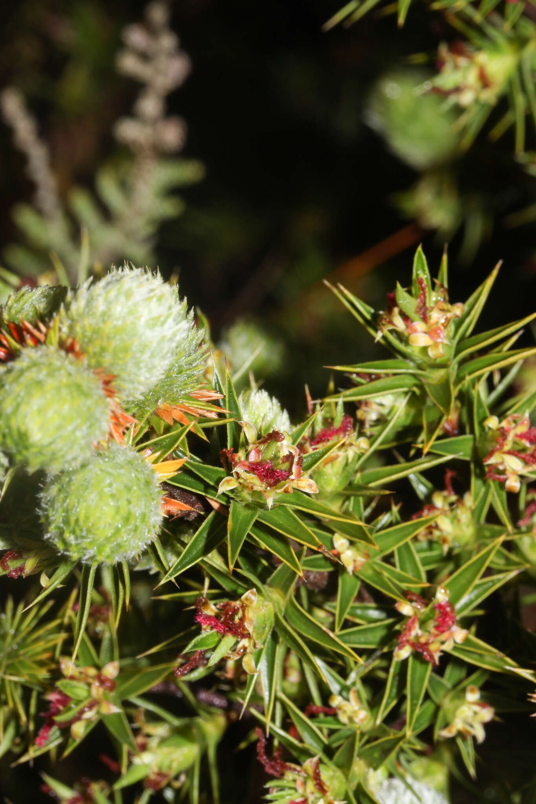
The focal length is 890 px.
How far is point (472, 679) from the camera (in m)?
0.10
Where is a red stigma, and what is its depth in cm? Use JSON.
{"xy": [266, 761], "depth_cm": 10.0}
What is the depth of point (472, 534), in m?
0.11
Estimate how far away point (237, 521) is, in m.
0.09
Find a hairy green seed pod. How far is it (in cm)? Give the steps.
Pixel: (127, 327)
Endpoints: (98, 282), (161, 377)
Span in pixels = sqrt((161 - 98)^2 + (377 - 282)^2) = 114 px
Actual span ≈ 1.1 cm
Depth = focal length * actual span / span in pixels = 890 * 1.1 / 114 = 8.6 cm
